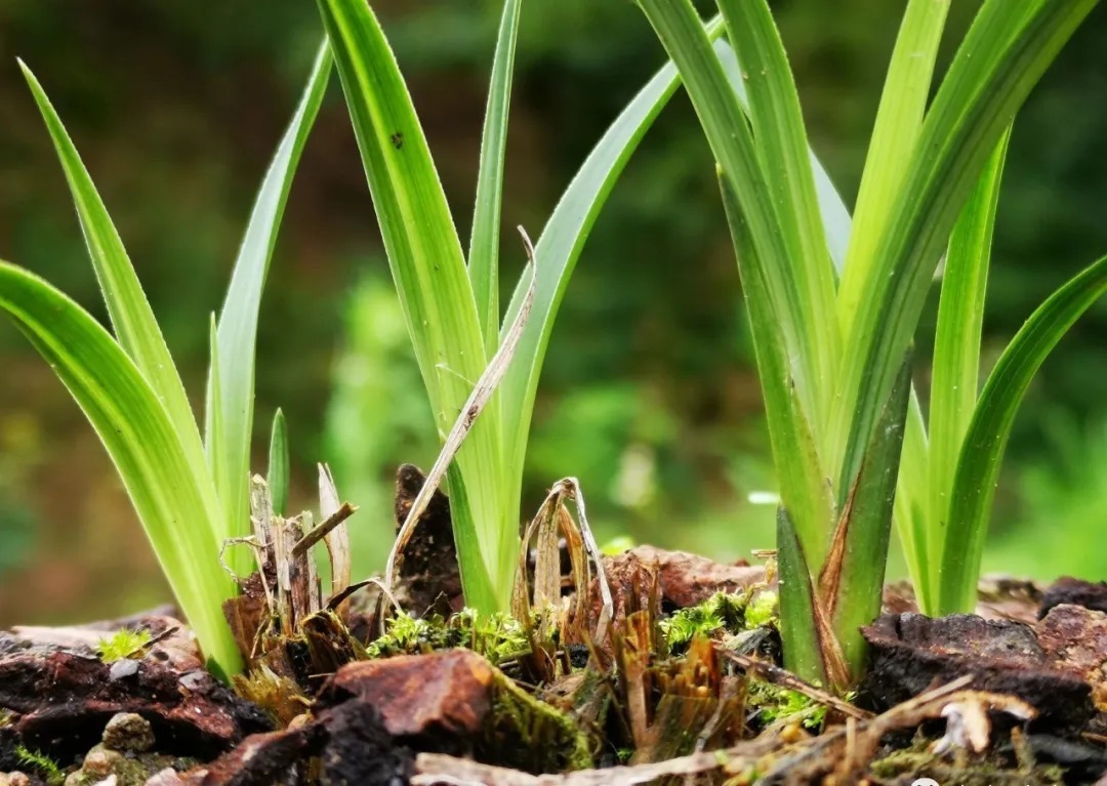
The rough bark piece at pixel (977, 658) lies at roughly 295 mm from the camera.
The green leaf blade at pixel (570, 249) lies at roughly 352 mm from the camera.
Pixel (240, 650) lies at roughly 342 mm from the camera.
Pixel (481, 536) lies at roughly 341 mm from the camera.
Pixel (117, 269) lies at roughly 343 mm from the camera.
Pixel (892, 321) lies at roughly 307 mm from the camera.
